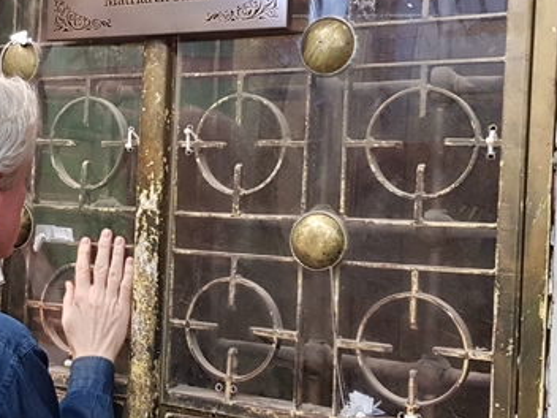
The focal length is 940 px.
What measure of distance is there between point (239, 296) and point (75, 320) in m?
0.38

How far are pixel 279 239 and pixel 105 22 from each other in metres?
0.61

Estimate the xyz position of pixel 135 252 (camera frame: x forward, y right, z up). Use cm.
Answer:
(201, -31, -9)

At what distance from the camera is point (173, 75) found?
2004 mm

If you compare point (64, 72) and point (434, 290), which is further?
point (64, 72)

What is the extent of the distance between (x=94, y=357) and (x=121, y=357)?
0.53 metres

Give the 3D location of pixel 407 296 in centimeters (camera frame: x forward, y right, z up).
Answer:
(179, 24, -17)

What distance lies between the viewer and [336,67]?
1.85m

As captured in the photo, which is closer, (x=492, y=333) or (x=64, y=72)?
(x=492, y=333)

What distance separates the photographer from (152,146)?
6.54ft

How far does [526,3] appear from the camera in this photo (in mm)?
1699

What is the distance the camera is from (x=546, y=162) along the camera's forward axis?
1669 mm

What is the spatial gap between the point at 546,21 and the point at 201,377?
973 millimetres

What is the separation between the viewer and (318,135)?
188 centimetres

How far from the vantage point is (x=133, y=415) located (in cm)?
199

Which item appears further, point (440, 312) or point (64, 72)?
point (64, 72)

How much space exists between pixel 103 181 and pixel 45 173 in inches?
6.7

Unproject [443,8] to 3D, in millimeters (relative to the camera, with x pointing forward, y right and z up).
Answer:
(1783, 306, 371)

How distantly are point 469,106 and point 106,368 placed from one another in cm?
81

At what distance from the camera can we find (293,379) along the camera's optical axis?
1886 millimetres

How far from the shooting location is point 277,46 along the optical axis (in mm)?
1914
